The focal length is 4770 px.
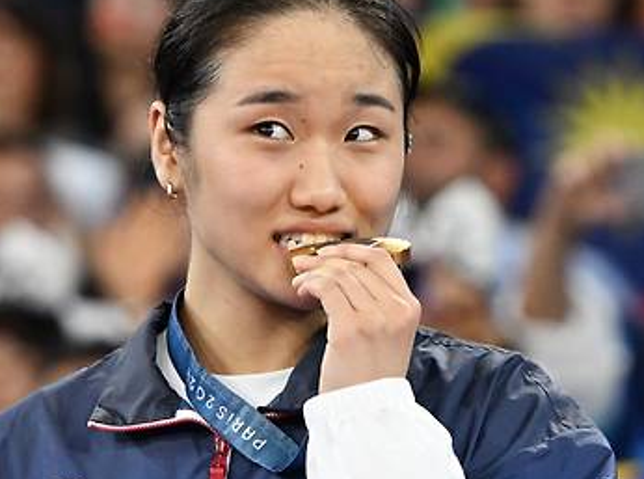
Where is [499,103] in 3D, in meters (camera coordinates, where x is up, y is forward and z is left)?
(0.38, 13.44, -0.50)

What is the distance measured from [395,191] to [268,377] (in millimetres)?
339

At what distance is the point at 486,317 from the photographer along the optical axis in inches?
468

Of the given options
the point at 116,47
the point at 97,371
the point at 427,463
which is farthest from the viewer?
the point at 116,47

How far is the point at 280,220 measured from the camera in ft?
18.2

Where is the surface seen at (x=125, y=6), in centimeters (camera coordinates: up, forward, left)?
(74, 1518, 63)

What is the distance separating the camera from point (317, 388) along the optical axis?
5.64 metres

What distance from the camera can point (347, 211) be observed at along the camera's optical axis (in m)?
5.50

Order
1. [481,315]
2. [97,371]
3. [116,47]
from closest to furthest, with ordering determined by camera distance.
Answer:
1. [97,371]
2. [481,315]
3. [116,47]

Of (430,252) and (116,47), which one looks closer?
(430,252)

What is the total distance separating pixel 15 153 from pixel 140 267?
0.86m

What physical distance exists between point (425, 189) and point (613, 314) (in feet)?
2.31

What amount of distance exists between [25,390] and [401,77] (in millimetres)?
7325

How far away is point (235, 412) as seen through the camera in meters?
5.62

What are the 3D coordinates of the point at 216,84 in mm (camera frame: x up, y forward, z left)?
(184, 5670, 125)

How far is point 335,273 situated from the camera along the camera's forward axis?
5.32m

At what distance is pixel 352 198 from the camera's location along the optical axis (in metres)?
5.50

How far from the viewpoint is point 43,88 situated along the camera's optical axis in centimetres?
1492

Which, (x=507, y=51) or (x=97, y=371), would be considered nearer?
(x=97, y=371)

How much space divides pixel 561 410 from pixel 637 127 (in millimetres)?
7719

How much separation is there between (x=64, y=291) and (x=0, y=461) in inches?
309

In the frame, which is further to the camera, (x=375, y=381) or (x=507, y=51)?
(x=507, y=51)

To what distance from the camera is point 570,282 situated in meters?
12.4
